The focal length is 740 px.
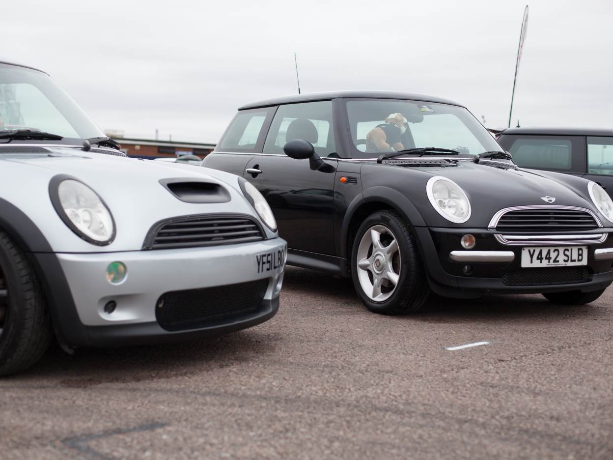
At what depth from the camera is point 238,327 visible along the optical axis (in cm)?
364

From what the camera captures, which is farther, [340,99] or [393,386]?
[340,99]

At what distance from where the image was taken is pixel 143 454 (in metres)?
2.44

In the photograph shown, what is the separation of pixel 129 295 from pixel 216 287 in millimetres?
442

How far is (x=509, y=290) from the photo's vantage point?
15.7ft

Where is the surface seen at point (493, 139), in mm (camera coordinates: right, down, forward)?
(1624, -783, 6413)

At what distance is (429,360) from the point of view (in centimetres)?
379

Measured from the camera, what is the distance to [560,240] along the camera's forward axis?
15.9 feet

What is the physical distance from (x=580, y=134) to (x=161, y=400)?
6.64m

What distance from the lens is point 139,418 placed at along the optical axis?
2801 mm

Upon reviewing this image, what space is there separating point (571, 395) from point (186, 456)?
175 centimetres

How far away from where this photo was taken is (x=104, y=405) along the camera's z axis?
2958 millimetres

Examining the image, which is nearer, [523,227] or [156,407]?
[156,407]

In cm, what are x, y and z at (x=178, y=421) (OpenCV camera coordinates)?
(-48, 72, 278)

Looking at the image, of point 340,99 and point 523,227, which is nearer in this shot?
point 523,227

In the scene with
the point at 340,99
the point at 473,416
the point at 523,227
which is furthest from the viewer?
the point at 340,99

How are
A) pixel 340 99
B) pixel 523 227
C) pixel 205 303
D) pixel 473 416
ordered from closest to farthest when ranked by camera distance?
pixel 473 416, pixel 205 303, pixel 523 227, pixel 340 99

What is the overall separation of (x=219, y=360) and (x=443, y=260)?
172 cm

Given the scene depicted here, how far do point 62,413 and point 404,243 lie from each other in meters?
2.65

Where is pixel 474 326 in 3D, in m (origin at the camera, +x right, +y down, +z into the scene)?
(1.08, 0.62, 4.75)

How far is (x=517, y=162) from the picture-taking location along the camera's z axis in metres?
8.44

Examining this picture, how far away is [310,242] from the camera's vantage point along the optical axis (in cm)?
584

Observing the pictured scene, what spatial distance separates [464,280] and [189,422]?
8.14 ft
